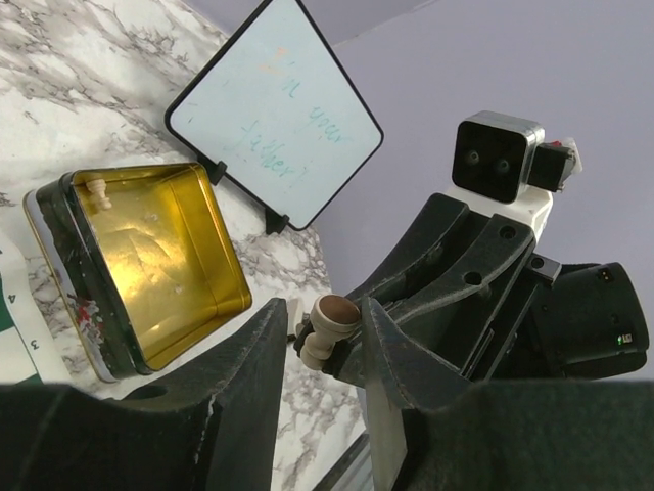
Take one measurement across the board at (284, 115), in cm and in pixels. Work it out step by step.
Actual size ≈ 20.7 cm
Edges: (229, 176), (336, 58)
Size in pixels = √((336 - 229)² + (176 - 58)²) = 159 px
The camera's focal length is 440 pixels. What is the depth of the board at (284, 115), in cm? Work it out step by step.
Depth = focal length · actual size / size in pixels = 440 · 20.7 / 159 = 57.3 cm
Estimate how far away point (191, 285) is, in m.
0.488
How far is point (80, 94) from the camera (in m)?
0.420
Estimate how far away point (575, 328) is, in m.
0.264
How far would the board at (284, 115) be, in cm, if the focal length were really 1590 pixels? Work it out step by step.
Depth = focal length · actual size / size in pixels = 1590 · 20.7 / 159 = 207.0 cm
